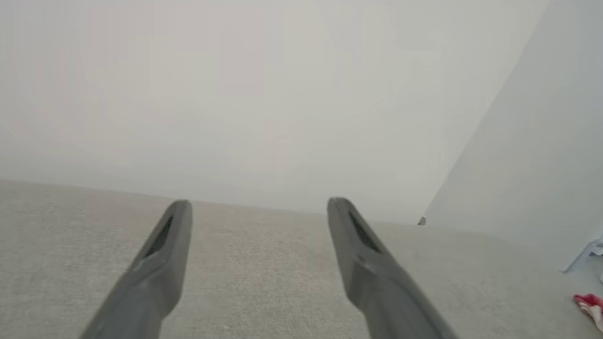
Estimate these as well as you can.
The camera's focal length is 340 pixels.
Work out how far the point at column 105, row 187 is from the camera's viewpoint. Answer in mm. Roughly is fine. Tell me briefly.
About 461 mm.

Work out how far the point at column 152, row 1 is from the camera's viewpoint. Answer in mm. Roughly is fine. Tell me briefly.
About 369 mm.

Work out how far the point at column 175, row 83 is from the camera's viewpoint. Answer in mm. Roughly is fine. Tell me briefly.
About 433 mm.

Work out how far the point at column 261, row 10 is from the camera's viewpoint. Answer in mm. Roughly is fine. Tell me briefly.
About 425 mm.

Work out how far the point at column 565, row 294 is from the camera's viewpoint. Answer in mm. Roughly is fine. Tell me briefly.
About 482 mm.

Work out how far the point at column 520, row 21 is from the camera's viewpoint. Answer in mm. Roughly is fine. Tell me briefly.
About 614 mm.

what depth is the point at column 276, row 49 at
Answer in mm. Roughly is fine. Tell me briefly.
The camera is 463 mm from the point at column 276, row 49.

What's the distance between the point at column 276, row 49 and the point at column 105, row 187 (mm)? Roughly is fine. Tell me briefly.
My estimate is 312 mm.

